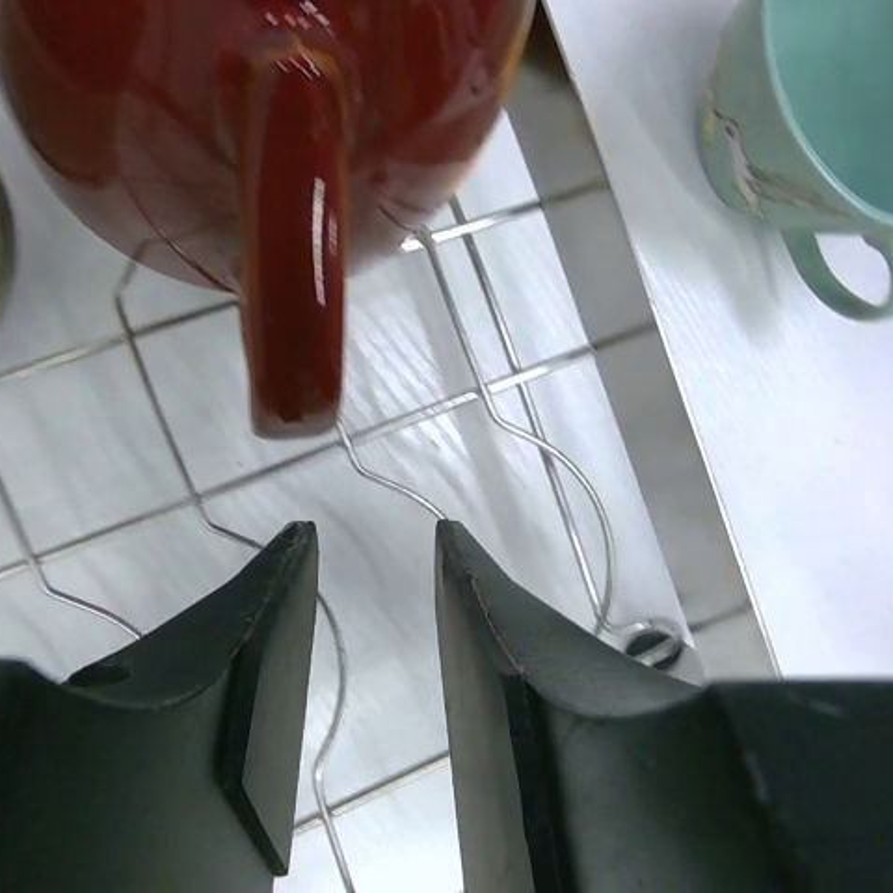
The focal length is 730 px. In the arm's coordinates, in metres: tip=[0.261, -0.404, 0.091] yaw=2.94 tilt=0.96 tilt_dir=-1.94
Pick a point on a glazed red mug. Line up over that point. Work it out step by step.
Glazed red mug: at (257, 147)
Where the gripper would land: (318, 528)
Gap right in the image ≈ -0.028 m
Gap up in the image ≈ 0.058 m
Image right, in the arm's axes = (cos(yaw), sin(yaw)) = (cos(2.94), sin(2.94)) = (-0.980, 0.200)
Image up, in the arm's axes = (-sin(yaw), cos(yaw)) = (-0.200, -0.980)
Move = gap right · image right + gap up · image up = -0.028 · (-0.980, 0.200) + 0.058 · (-0.200, -0.980) = (0.016, -0.062) m
New position = tip + move = (0.261, -0.404) + (0.016, -0.062) = (0.277, -0.466) m
Length of the move = √(0.016² + (-0.062)²) = 0.064 m
Lined up before the move (within 0.02 m)? 0.064 ≥ 0.02, so no
